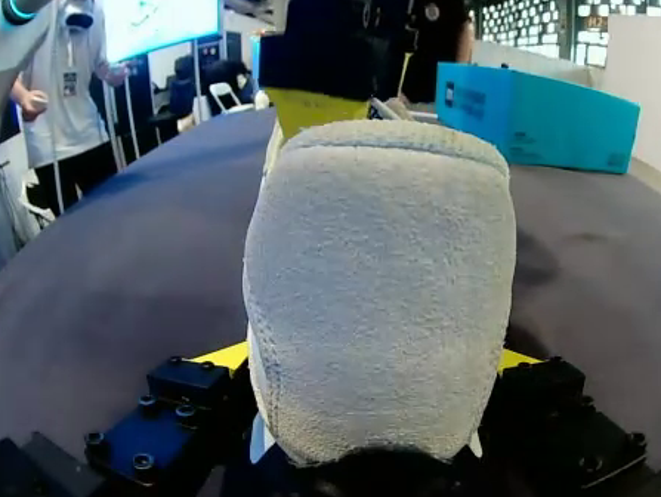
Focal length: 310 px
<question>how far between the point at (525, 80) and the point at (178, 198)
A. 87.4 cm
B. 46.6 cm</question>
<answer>B</answer>
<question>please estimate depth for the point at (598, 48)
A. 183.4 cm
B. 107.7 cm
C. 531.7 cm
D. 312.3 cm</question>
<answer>D</answer>
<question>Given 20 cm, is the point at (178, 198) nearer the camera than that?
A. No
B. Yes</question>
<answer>A</answer>
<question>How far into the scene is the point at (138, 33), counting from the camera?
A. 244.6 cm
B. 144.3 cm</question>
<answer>B</answer>
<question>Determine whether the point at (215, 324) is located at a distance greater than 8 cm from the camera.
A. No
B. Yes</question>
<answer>B</answer>
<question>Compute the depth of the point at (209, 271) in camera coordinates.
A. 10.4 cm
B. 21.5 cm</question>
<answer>B</answer>
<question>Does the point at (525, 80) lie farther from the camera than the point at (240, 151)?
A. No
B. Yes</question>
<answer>A</answer>
